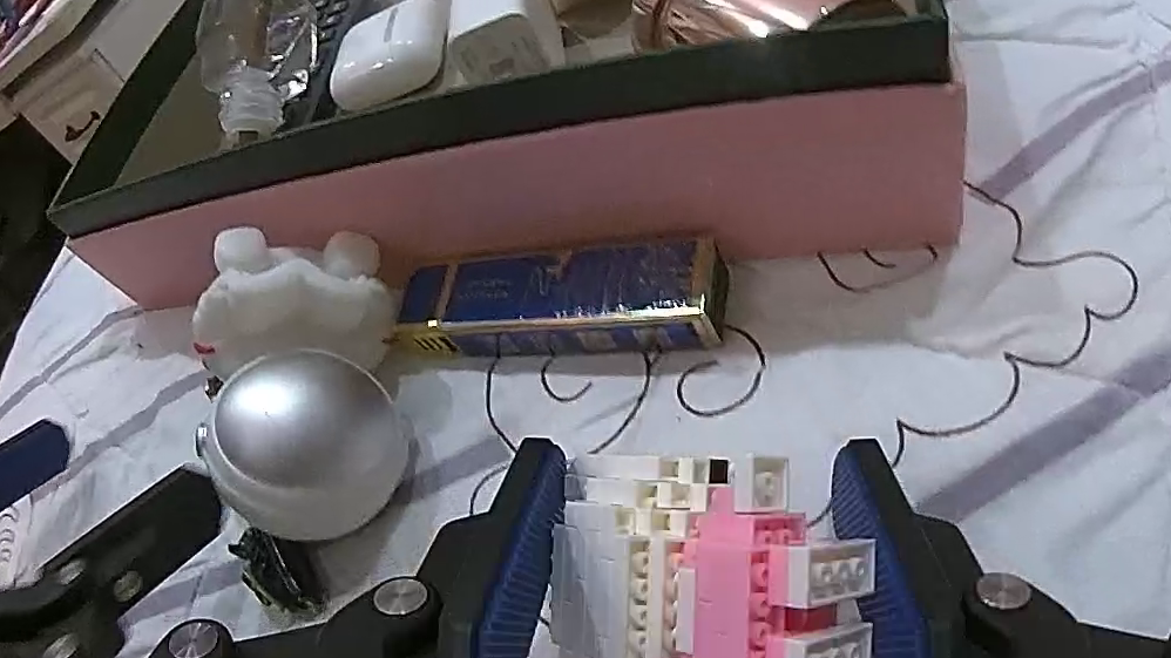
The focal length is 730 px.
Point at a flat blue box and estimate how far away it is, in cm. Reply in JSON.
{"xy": [566, 287], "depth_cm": 15.6}
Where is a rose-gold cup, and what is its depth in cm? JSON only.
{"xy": [756, 2], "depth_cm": 14.0}
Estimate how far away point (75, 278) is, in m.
0.25
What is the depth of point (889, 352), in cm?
14.1
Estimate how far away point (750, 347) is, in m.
0.15
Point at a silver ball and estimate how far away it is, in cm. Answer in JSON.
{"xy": [304, 440], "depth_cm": 12.7}
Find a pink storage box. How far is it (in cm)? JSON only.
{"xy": [589, 178], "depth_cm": 14.2}
